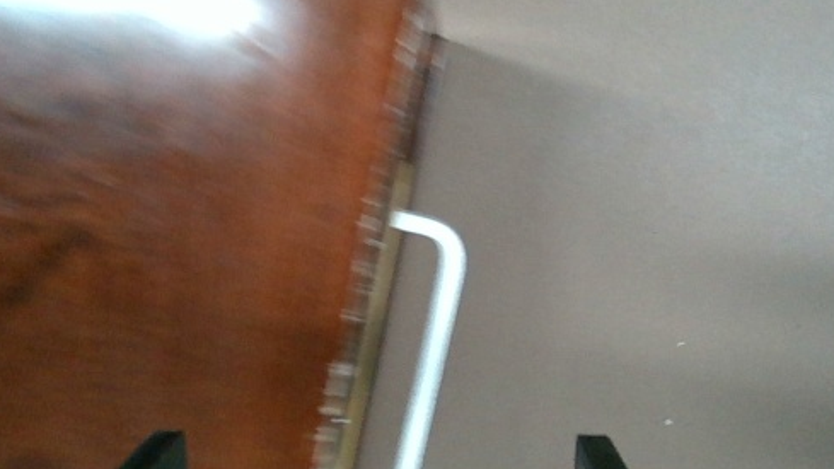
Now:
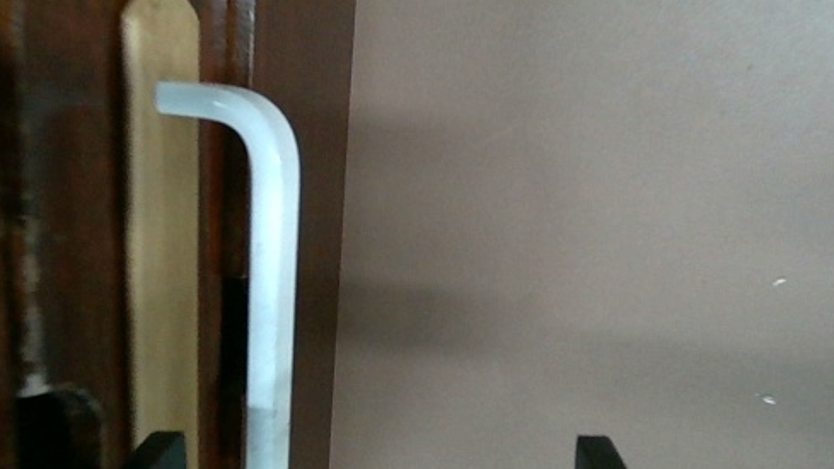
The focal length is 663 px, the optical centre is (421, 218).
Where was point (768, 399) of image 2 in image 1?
[668, 421]
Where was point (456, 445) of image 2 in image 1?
[456, 445]
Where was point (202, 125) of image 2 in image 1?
[402, 230]
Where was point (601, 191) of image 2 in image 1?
[575, 275]
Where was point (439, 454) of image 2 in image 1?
[443, 451]
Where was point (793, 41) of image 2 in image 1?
[699, 194]
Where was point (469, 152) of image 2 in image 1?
[491, 240]
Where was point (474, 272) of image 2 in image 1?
[485, 321]
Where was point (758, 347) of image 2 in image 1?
[664, 384]
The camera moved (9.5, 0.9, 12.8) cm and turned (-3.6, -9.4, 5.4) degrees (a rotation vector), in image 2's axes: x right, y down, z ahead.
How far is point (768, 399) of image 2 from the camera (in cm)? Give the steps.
Same point in image 1: (668, 421)
Lens distortion: small
With the camera's turn undone = (668, 421) rotated by (3.6, 9.4, -5.4) degrees = (813, 360)
Disparity in x = 813 - 768 = 45 px
Pixels from centre = 813 - 421 = 392 px
Depth = (focal length · move right - pixels from centre · move ahead) / disparity = (663 · 9.5 - 392 · 12.8) / 45 = (6298.5 - 5017.6) / 45 = 1280.9 / 45 = 28.5 cm
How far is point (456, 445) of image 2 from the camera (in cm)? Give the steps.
Same point in image 1: (456, 445)
Lens distortion: small
With the camera's turn undone = (456, 445) rotated by (3.6, 9.4, -5.4) degrees = (585, 395)
Disparity in x = 585 - 456 = 129 px
Pixels from centre = 585 - 421 = 164 px
Depth = (focal length · move right - pixels from centre · move ahead) / disparity = (663 · 9.5 - 164 · 12.8) / 129 = (6298.5 - 2099.2) / 129 = 4199.3 / 129 = 32.6 cm
